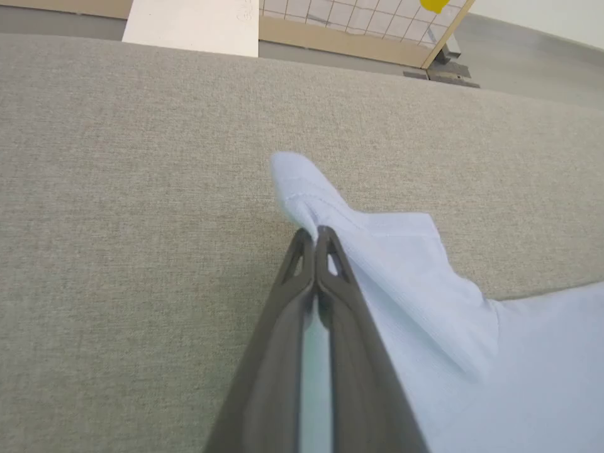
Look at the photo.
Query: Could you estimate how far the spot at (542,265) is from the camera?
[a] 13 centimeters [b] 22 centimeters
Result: [b]
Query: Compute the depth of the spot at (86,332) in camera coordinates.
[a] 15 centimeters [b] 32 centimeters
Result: [a]
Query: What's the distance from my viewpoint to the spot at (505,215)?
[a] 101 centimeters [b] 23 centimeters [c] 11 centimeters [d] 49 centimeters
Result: [b]
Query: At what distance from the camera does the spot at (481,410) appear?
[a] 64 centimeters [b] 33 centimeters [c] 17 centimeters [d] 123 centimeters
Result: [c]
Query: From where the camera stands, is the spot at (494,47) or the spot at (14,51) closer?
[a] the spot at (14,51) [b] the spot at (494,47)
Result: [a]
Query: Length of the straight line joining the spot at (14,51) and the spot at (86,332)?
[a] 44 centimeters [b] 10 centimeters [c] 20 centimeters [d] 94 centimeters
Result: [c]
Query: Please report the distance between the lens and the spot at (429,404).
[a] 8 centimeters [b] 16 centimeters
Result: [b]
